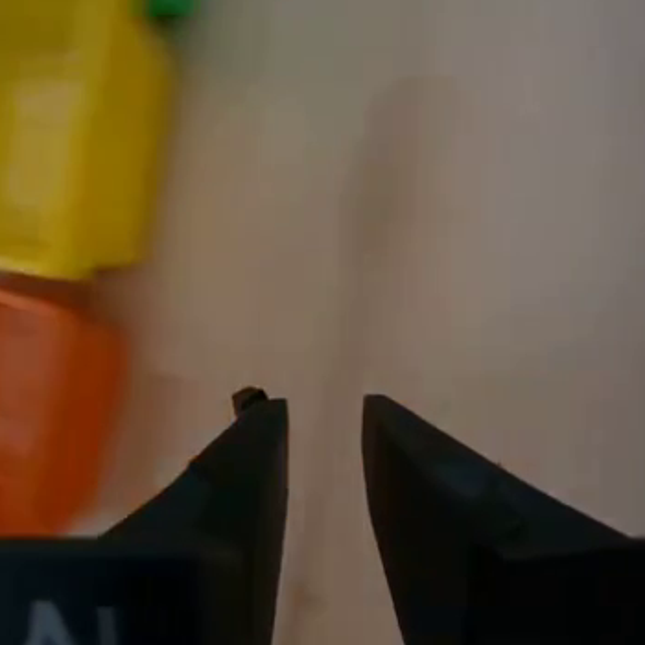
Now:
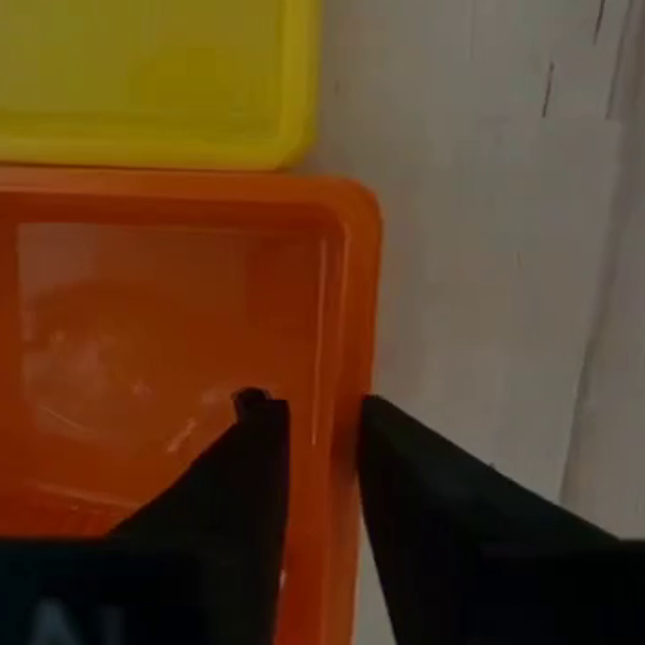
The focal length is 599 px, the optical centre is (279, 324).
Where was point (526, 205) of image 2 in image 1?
[281, 306]
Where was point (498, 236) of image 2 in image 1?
[263, 325]
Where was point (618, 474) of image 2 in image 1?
[337, 518]
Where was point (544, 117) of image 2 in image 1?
[295, 250]
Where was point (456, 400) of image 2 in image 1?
hidden
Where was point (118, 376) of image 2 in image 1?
[24, 384]
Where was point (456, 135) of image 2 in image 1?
[242, 255]
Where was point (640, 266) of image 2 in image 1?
[353, 359]
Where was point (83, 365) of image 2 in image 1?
[6, 373]
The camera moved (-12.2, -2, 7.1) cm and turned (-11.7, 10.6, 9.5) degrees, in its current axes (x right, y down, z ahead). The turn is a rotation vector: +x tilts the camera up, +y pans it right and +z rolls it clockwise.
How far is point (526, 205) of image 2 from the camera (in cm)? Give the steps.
Match in image 1: (281, 306)
Lens distortion: small
Without the rotation = (281, 306) rotated by (11.7, -10.6, -9.5) degrees = (154, 189)
Disparity in x = 154 - 526 = -372 px
Pixels from centre = 154 - 279 = -125 px
Depth = (focal length · move right - pixels from centre · move ahead) / disparity = (599 · (-12.2) - (-125) · 7.1) / (-372) = (-7307.8 - (-887.5)) / (-372) = -6420.3 / (-372) = 17.3 cm
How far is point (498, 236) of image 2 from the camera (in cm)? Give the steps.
Match in image 1: (263, 325)
Lens distortion: small
Without the rotation = (263, 325) rotated by (11.7, -10.6, -9.5) degrees = (139, 212)
Disparity in x = 139 - 498 = -359 px
Pixels from centre = 139 - 279 = -140 px
Depth = (focal length · move right - pixels from centre · move ahead) / disparity = (599 · (-12.2) - (-140) · 7.1) / (-359) = (-7307.8 - (-994)) / (-359) = -6313.8 / (-359) = 17.6 cm
